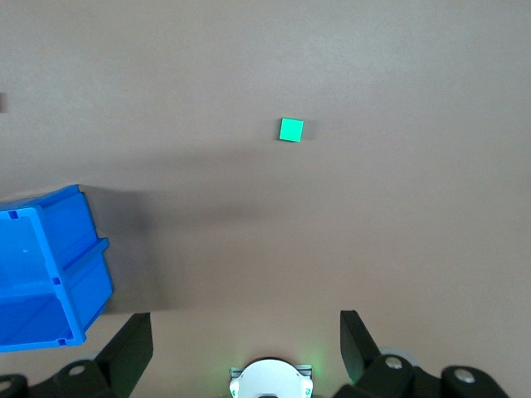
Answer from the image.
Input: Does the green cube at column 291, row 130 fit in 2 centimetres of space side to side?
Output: no
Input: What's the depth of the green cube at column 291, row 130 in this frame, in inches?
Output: 21.2 inches
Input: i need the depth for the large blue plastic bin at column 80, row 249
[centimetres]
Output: 58.1 centimetres
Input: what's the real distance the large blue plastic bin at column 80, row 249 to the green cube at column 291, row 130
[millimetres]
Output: 437 millimetres
